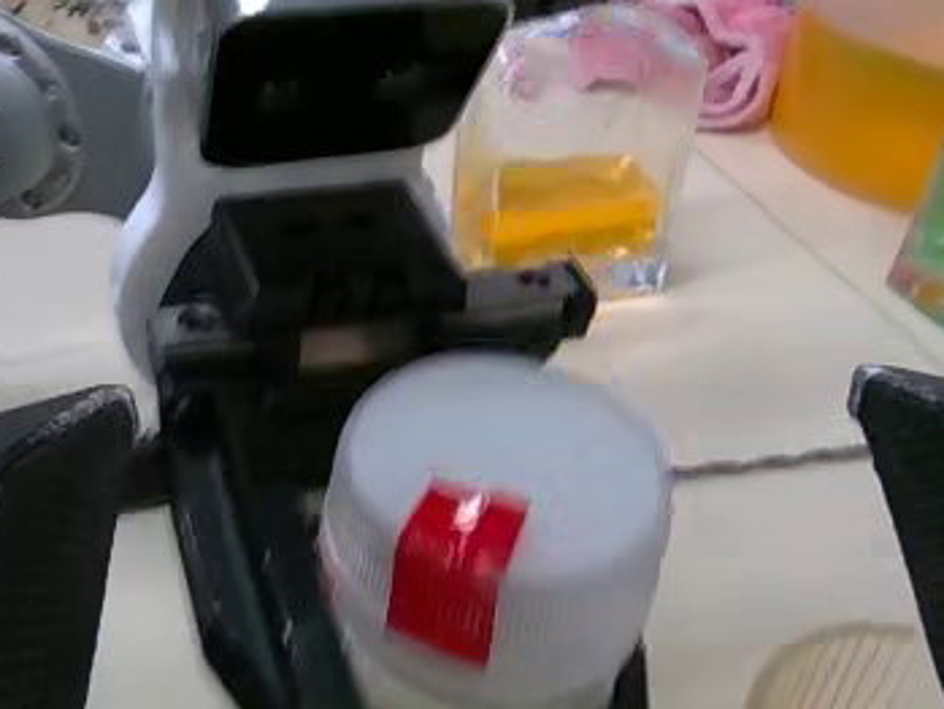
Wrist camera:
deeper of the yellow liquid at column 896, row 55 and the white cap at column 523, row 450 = the yellow liquid
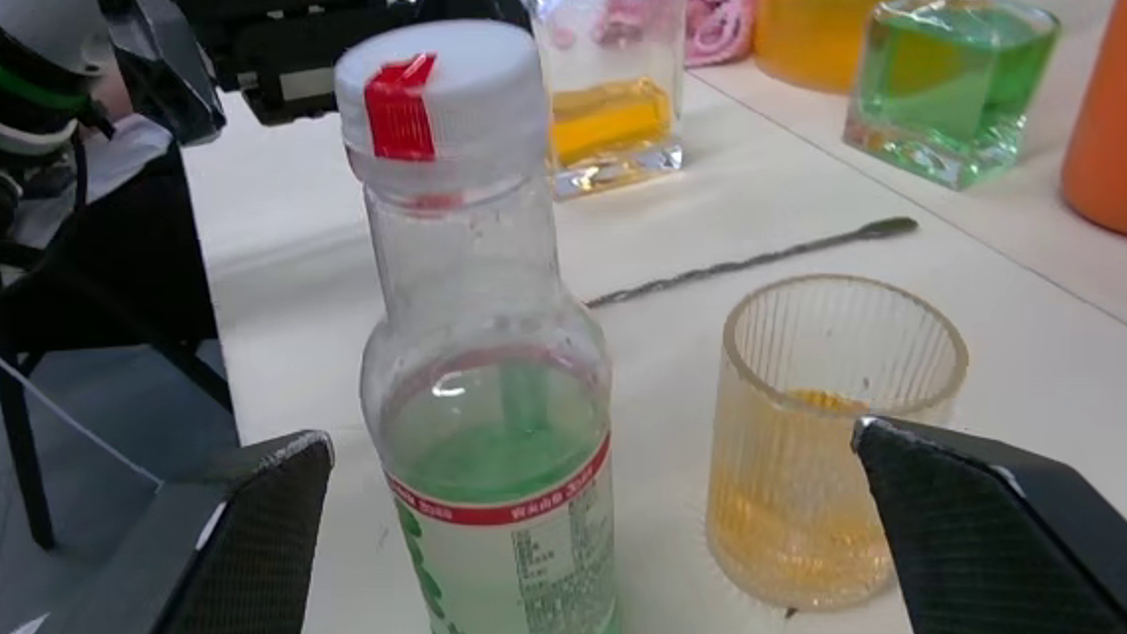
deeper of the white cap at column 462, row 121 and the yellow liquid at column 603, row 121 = the yellow liquid
